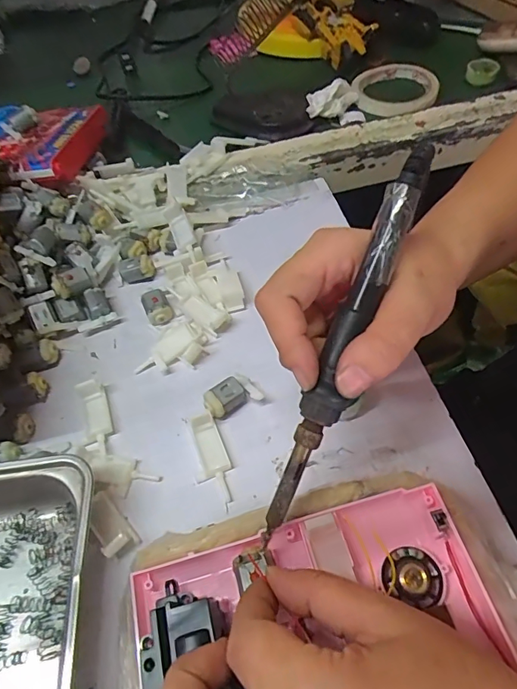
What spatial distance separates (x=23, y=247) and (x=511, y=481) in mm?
453

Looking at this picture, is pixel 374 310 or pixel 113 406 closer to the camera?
pixel 374 310

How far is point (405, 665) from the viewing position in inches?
5.69

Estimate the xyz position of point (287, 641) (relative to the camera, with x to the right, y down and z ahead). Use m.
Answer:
(0.010, 0.102, 0.155)

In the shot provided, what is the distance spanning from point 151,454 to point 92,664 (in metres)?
0.117

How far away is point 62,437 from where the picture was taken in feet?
1.035

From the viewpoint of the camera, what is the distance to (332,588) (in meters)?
0.185

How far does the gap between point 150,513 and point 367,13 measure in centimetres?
62.1

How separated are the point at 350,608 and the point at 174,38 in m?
0.735

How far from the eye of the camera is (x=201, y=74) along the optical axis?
0.572 meters

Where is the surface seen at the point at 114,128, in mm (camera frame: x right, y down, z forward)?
(-162, -242, 502)

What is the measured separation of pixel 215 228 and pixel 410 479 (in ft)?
0.917

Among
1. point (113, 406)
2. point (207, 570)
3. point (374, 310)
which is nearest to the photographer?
point (374, 310)

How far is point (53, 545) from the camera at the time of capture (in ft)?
0.886

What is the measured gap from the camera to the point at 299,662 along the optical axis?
14.6cm

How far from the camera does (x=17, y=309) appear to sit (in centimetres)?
34.5

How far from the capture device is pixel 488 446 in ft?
1.338

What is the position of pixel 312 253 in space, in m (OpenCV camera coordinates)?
(0.025, -0.042, 0.208)

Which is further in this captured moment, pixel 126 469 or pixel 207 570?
pixel 126 469

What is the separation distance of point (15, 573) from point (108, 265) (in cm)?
23.5

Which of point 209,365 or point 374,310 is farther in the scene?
point 209,365

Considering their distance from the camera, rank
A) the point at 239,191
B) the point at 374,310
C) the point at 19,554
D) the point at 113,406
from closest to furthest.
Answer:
the point at 374,310
the point at 19,554
the point at 113,406
the point at 239,191

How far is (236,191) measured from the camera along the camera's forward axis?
0.429 meters
